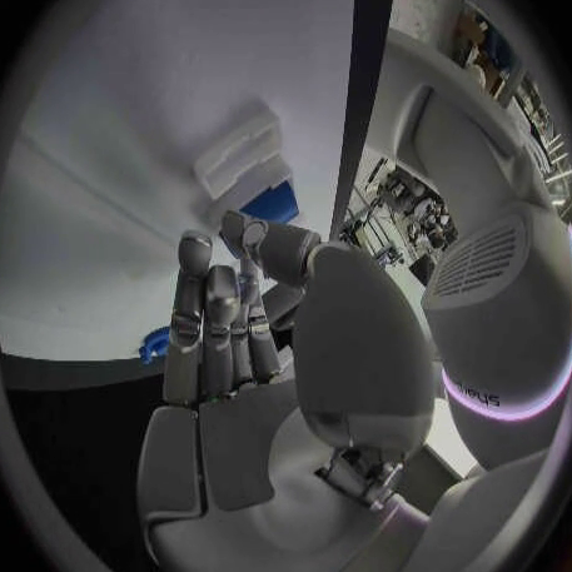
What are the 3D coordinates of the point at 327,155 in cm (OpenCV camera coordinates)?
(3.8, -9.6, 13.4)

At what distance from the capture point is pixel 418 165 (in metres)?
0.236

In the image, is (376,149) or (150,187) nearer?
(150,187)

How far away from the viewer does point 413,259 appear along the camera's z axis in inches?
103.89

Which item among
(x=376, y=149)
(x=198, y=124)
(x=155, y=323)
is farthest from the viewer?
(x=376, y=149)

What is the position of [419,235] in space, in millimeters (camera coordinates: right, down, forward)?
(1998, -592, 1999)

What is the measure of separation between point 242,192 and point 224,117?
1.94 inches

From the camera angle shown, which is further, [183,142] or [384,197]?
[384,197]

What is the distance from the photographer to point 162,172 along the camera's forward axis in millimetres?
71

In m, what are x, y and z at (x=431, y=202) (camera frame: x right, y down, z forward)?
(2.067, -0.948, 1.750)

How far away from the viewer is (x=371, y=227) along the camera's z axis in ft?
8.854

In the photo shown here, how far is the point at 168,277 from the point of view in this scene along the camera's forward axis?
0.136 metres

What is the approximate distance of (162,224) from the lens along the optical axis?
3.73 inches

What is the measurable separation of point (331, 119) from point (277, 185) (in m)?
0.063

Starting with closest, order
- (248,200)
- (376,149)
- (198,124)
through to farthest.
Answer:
(198,124) < (248,200) < (376,149)

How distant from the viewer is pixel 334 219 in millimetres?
265

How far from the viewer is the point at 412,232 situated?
6.455 ft

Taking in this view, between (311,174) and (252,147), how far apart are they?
74 millimetres

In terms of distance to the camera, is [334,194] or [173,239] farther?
[334,194]

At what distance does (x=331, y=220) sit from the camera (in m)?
0.249

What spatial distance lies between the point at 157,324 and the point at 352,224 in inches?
55.31

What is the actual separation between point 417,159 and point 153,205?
0.412 meters

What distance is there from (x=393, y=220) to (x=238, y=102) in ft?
10.847
